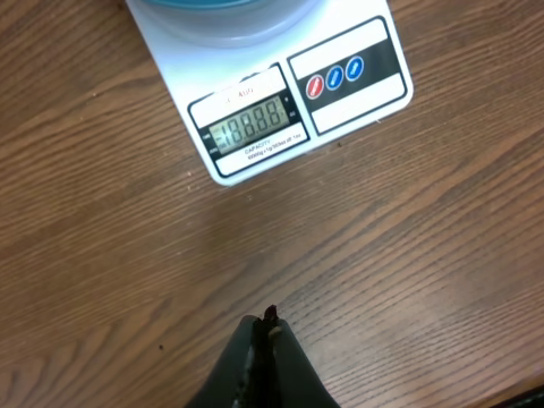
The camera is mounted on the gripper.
Is pixel (312, 360) nearer to the point the photo was taken from than pixel (222, 56)? Return JSON. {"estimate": false}
Please verify whether the lens is less than 50 cm from pixel (462, 112). Return JSON. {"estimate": true}
Measured from the camera, is pixel (360, 230) farther than pixel (166, 86)? Return JSON. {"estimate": true}
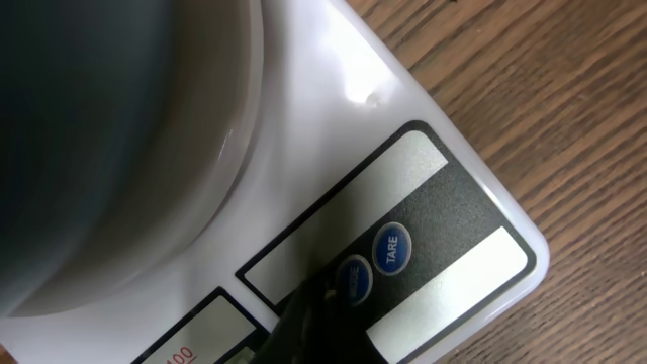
Please verify whether the lens is less than 5 cm from pixel (552, 66). Return JSON. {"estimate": false}
